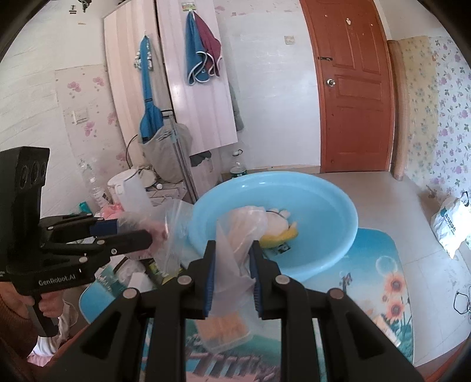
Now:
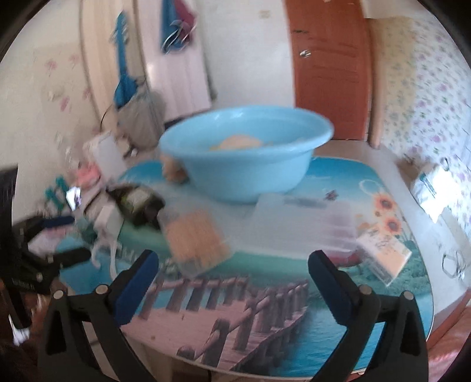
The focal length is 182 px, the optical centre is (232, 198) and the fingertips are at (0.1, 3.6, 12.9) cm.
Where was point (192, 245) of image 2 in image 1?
[216, 327]
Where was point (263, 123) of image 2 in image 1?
[291, 191]
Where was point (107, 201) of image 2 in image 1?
[137, 268]
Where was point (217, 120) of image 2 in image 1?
[245, 188]
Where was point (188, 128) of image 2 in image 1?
[214, 199]
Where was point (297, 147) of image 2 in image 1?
[324, 265]
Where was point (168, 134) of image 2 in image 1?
[195, 210]
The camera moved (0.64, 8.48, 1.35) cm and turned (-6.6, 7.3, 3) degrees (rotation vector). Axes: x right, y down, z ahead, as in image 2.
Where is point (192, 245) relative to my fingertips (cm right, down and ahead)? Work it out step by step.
In image 1: (216, 327)
Lens distortion: too large to triangulate
Depth by eye ≈ 17.1 cm
Right of the camera ≈ -4.0 cm
Down from the camera ≈ 4.6 cm
From the fingertips = (right, down, depth) - fingertips = (-4.0, 4.6, 17.1) - (0.1, 3.6, 12.9) = (-4.1, 1.0, 4.2) cm
Between the fingers? no
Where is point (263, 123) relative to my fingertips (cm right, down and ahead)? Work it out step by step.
In image 1: (291, 191)
Lens distortion: too large to triangulate
Depth by eye ≈ 30.5 cm
Right of the camera ≈ 5.6 cm
Down from the camera ≈ -13.6 cm
From the fingertips = (right, down, depth) - fingertips = (5.6, -13.6, 30.5) - (0.1, 3.6, 12.9) = (5.5, -17.2, 17.6) cm
Between the fingers? no
